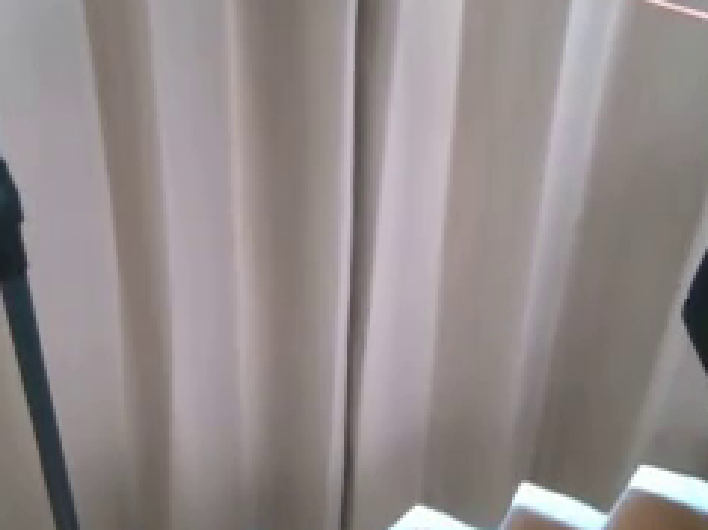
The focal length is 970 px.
depth to the spot at pixel (540, 484): 58 in
dist the spot at pixel (460, 253) to the spot at pixel (540, 484): 20 in
the spot at pixel (460, 253) depth: 45 in
depth reading for the spot at pixel (333, 386): 46 in
Euclidean distance the spot at pixel (333, 386) to the spot at pixel (543, 463): 18 in
the spot at pixel (268, 131) camera range: 39 in
estimated depth of the spot at pixel (543, 463): 57 in
